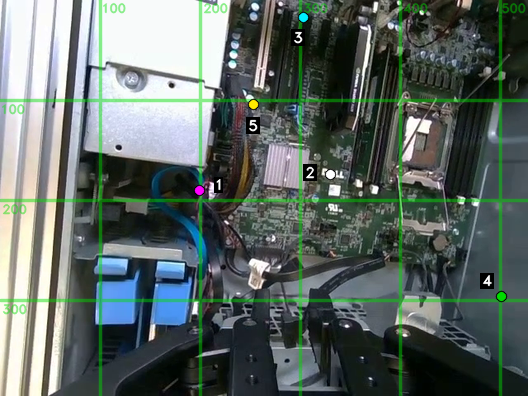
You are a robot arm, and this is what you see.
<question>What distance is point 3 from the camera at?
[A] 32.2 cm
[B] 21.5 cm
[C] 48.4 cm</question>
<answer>A</answer>
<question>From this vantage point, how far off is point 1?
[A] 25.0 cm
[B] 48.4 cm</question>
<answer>A</answer>
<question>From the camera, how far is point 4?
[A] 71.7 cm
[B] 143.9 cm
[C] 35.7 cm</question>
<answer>C</answer>
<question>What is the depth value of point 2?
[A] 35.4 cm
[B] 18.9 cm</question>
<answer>A</answer>
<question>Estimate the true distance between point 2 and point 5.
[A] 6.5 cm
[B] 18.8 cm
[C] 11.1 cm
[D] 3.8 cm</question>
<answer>C</answer>
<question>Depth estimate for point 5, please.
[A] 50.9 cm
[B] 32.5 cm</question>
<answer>B</answer>
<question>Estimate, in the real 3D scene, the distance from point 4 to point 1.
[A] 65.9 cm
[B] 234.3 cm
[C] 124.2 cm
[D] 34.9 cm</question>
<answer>D</answer>
